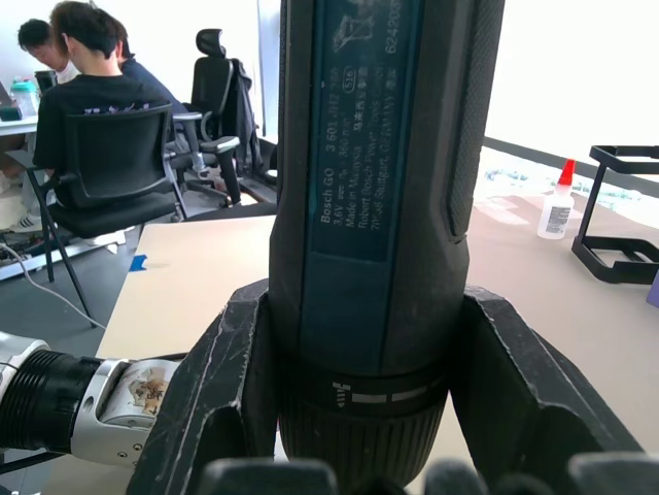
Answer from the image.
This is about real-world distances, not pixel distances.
direct distance pixel (315, 258)–pixel (317, 320) - 11 millimetres
camera depth of pixel (317, 320) - 69 millimetres
camera-to-pixel (315, 258) distance - 66 millimetres
pixel (113, 28) to pixel (106, 367) straight line - 1560 millimetres
pixel (113, 28) or pixel (106, 367) farther away - pixel (113, 28)
